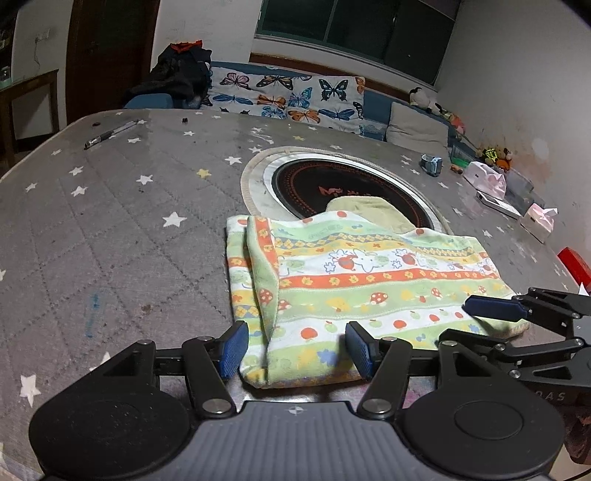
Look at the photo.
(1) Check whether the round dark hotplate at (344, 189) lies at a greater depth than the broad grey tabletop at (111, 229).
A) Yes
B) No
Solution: A) Yes
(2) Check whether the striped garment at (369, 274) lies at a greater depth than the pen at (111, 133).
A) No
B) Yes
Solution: A) No
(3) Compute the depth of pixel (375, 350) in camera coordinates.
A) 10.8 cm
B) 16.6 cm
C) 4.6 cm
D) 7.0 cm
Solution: A) 10.8 cm
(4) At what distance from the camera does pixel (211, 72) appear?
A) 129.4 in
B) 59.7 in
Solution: B) 59.7 in
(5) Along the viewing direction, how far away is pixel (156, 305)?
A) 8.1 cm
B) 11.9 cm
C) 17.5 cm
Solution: C) 17.5 cm
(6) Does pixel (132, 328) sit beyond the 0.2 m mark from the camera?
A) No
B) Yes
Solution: A) No
